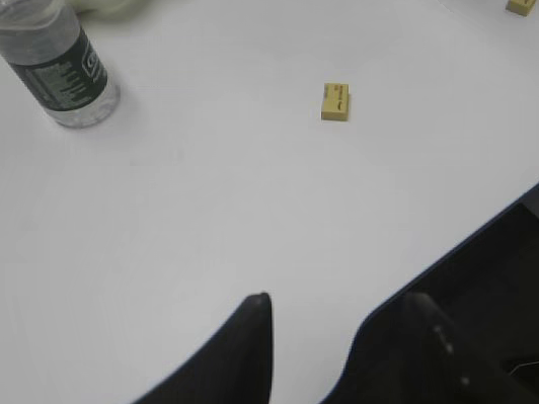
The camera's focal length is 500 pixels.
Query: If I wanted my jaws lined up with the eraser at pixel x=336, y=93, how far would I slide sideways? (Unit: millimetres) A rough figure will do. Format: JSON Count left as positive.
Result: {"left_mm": -6}
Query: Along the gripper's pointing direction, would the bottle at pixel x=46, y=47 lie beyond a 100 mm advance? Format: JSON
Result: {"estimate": true}
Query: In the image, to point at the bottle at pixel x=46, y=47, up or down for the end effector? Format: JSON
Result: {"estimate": "up"}
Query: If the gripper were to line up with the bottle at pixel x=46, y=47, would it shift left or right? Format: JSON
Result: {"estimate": "left"}
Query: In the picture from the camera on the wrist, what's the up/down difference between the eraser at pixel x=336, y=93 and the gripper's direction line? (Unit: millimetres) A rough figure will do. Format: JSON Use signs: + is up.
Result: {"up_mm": 4}
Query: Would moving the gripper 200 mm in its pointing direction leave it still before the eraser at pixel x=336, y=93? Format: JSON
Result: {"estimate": true}
